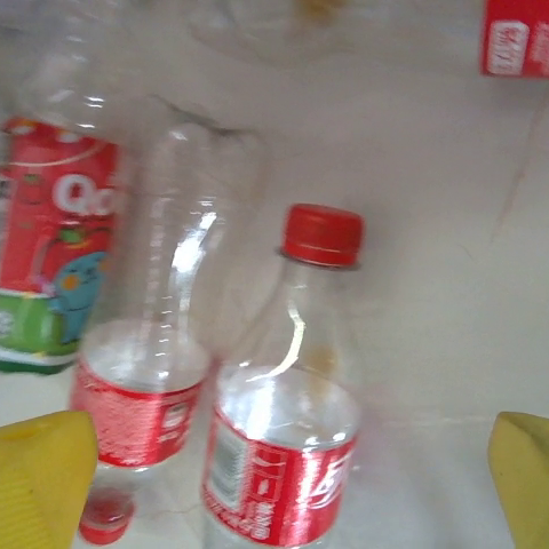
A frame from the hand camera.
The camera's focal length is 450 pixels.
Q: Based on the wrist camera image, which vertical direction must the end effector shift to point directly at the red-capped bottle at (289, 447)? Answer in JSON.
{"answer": "down"}

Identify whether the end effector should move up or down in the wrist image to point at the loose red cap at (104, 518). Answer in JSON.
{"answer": "down"}

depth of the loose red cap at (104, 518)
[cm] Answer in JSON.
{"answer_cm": 25.0}

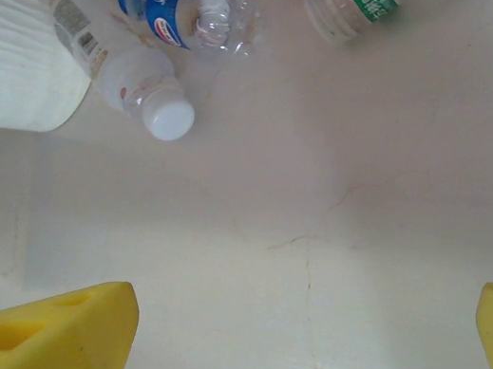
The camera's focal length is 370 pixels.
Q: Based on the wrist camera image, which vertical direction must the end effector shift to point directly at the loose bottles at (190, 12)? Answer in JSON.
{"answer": "up"}

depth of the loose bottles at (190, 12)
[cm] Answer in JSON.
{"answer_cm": 27.9}

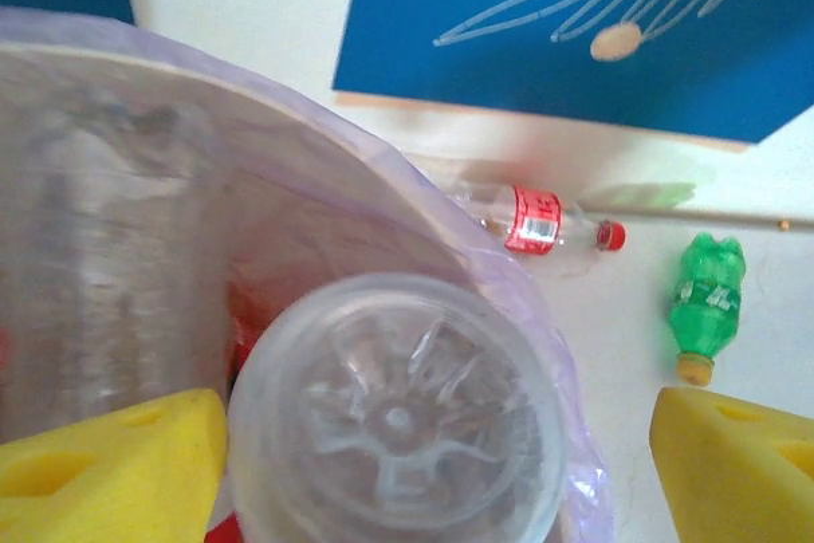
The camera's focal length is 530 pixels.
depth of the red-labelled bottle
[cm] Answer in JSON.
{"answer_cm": 48.0}

